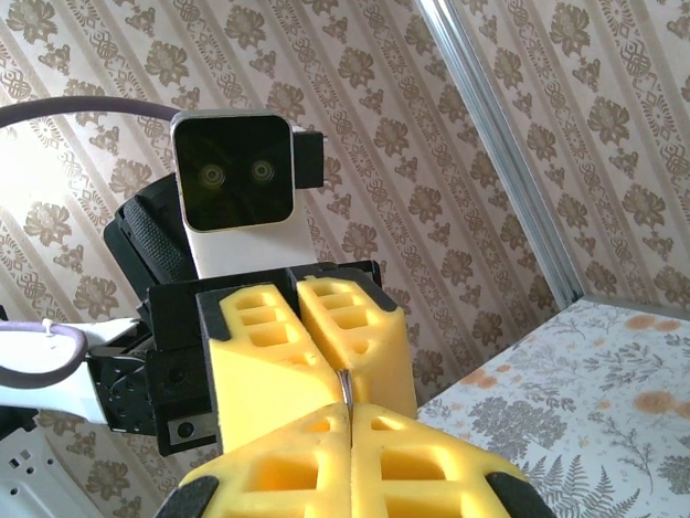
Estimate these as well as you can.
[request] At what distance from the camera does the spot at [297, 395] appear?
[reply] 9.9 centimetres
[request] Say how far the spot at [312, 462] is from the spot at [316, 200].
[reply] 69.9 centimetres
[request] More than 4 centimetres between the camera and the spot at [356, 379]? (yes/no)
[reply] Yes
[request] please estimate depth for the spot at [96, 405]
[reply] 26.8 centimetres
